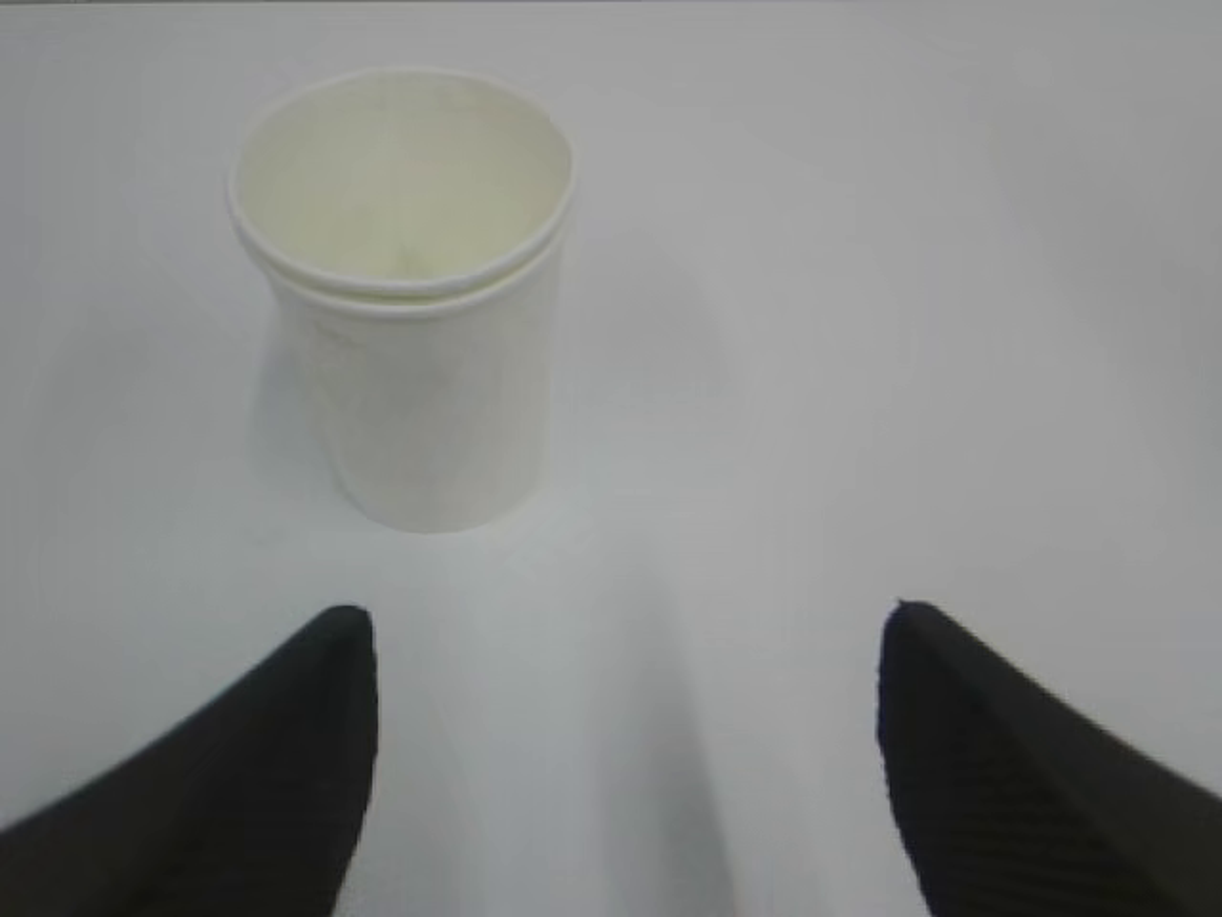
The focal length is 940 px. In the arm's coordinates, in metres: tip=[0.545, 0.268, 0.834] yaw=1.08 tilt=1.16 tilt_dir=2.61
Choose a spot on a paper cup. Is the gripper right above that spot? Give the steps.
Paper cup: pixel (403, 306)
Spot straight below the gripper: (586, 897)
Gap right in the picture ≈ -0.040 m
Gap up in the picture ≈ 0.070 m
Picture right, in the arm's axes = (cos(yaw), sin(yaw)) = (cos(1.08), sin(1.08)) = (0.471, 0.882)
Picture up, in the arm's axes = (-sin(yaw), cos(yaw)) = (-0.882, 0.471)
Move = gap right × picture right + gap up × picture up = -0.040 × (0.471, 0.882) + 0.070 × (-0.882, 0.471) = (-0.081, -0.002) m
Target = tip + move = (0.545, 0.268) + (-0.081, -0.002) = (0.464, 0.266) m
Distance to move = √((-0.081)² + (-0.002)²) = 0.081 m
Lined up (within 0.02 m)? 0.081 ≥ 0.02, so no
